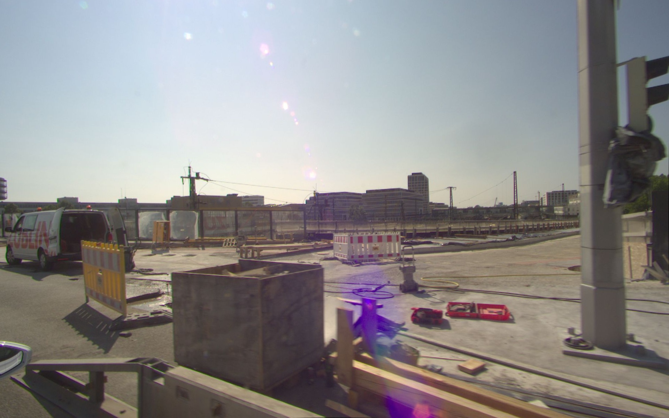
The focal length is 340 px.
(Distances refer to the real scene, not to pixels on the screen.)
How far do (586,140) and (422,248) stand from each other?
13547mm

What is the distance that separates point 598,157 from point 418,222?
2070 cm

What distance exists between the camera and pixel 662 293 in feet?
20.5

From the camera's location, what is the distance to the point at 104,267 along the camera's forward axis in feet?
18.0

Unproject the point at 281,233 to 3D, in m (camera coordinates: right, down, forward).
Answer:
(-3.30, 1.07, 21.16)

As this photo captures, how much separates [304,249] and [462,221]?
1420 cm

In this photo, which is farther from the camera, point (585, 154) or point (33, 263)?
point (33, 263)

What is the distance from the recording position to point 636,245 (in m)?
9.14

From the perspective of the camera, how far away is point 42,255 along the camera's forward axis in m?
11.5

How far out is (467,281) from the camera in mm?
8029

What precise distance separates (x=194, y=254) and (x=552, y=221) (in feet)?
136

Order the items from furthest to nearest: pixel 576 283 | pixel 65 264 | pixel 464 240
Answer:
pixel 464 240, pixel 65 264, pixel 576 283

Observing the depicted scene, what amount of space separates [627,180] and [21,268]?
15354 mm

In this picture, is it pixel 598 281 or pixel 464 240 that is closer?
pixel 598 281

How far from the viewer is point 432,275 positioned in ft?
31.5

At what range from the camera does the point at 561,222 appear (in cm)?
4429

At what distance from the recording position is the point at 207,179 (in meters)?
34.0

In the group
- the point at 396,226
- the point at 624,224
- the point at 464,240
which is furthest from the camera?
the point at 396,226

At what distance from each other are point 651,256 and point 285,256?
505 inches

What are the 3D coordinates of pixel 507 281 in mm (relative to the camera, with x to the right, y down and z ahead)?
(4037, 1481, 8018)

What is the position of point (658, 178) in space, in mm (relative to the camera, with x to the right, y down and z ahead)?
(3621, -395, 3831)

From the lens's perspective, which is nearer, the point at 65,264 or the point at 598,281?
the point at 598,281

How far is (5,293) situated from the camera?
23.7 ft
